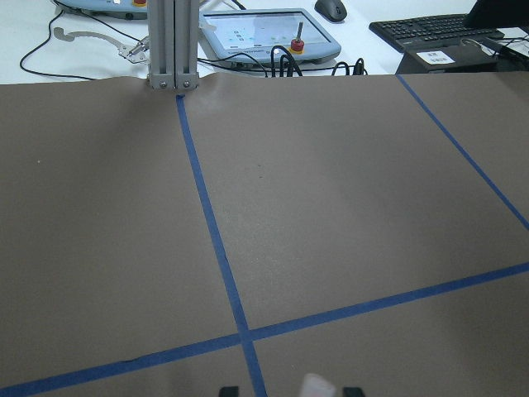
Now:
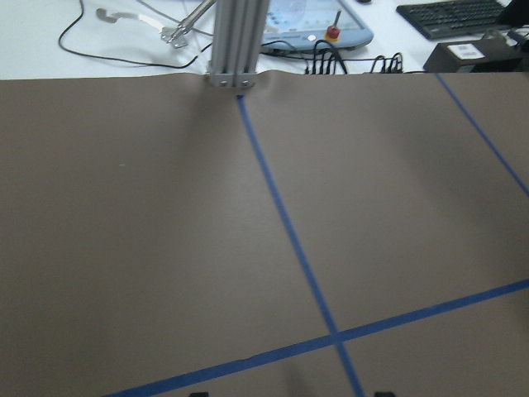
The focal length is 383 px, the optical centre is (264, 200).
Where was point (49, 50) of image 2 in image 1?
[7, 71]
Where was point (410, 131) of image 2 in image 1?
[361, 127]
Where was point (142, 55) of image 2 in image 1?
[102, 72]
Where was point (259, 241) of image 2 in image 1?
[173, 234]
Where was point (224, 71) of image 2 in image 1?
[163, 72]
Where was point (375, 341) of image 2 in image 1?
[293, 342]
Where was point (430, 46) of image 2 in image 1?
[401, 57]
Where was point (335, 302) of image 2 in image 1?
[250, 298]
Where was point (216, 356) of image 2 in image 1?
[97, 355]
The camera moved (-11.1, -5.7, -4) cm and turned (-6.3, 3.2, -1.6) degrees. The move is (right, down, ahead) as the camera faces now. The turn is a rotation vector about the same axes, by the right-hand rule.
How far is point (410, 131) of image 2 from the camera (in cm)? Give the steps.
Same point in image 1: (361, 127)
Lens distortion: small
With the camera's turn undone = (361, 127) rotated by (6.3, -3.2, 1.6) degrees = (343, 86)
Parallax in x = 343 - 410 = -67 px
Pixels from centre = 343 - 264 = 79 px
Depth = (focal length · move right - pixels from centre · move ahead) / parallax = (383 · (-11.1) - 79 · (-4)) / (-67) = (-4251.3 - (-316)) / (-67) = -3935.3 / (-67) = 58.7 cm
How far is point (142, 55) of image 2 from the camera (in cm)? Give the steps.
Same point in image 1: (102, 72)
Lens distortion: small
With the camera's turn undone = (102, 72) rotated by (6.3, -3.2, 1.6) degrees = (72, 14)
Parallax in x = 72 - 142 = -70 px
Pixels from centre = 72 - 264 = -192 px
Depth = (focal length · move right - pixels from centre · move ahead) / parallax = (383 · (-11.1) - (-192) · (-4)) / (-70) = (-4251.3 - 768) / (-70) = -5019.3 / (-70) = 71.7 cm
